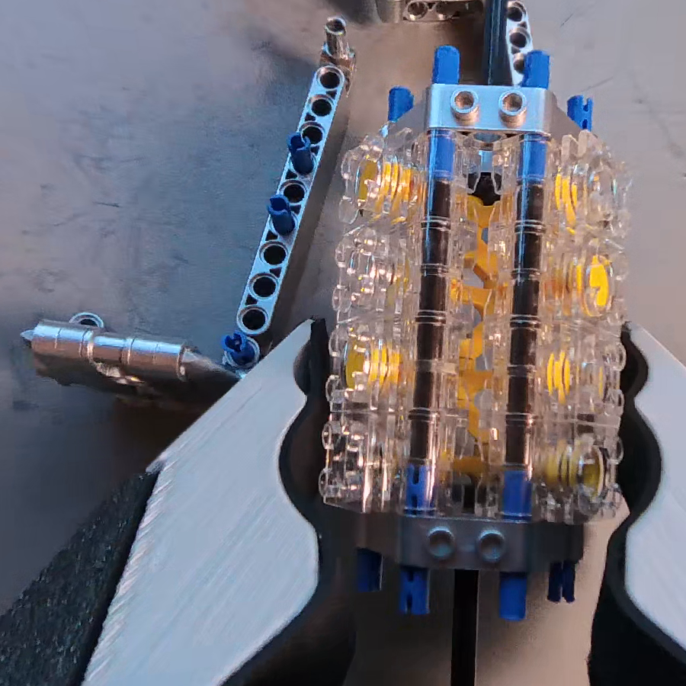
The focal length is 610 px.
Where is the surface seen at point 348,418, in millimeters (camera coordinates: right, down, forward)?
(2, 13, 104)

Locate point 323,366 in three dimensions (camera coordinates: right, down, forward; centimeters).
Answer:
(-0.2, 0.5, 12.4)

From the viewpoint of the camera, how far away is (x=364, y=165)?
11.8 centimetres

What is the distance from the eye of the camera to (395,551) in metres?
0.095

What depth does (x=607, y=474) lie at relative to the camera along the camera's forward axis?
0.302 ft

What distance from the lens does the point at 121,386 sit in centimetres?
13.4

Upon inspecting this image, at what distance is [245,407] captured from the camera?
10.8cm

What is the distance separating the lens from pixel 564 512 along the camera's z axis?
0.300 ft

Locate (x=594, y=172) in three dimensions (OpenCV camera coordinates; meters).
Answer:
(0.047, -0.032, 0.109)

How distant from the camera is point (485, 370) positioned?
10.2 centimetres

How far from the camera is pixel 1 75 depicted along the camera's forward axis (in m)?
0.182

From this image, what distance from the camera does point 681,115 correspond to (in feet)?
0.567
